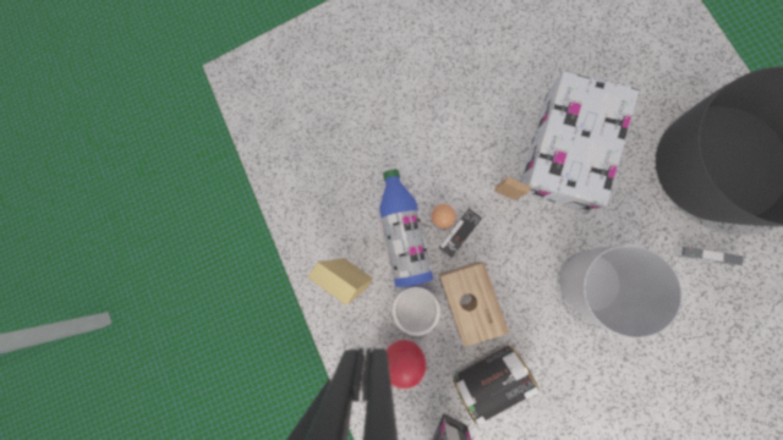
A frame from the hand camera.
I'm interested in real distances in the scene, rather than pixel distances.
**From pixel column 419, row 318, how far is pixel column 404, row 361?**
3.3 inches.

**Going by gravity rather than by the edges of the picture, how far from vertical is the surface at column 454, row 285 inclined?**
90 degrees.

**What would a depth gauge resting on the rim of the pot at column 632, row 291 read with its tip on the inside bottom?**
3.9 inches.

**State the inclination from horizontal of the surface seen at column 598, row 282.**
0 degrees.

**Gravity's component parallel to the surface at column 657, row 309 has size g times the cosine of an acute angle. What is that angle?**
2 degrees.

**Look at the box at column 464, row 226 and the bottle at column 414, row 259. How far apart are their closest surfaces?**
0.9 inches.

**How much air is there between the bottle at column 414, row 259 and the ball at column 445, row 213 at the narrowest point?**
0.8 inches.

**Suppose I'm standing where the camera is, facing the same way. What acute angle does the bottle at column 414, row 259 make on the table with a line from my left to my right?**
78 degrees.

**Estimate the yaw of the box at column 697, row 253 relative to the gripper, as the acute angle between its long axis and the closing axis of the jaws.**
11 degrees.

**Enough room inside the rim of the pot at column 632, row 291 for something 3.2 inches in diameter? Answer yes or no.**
Yes.

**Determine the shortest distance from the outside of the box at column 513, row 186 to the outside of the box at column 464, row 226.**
2.2 inches.

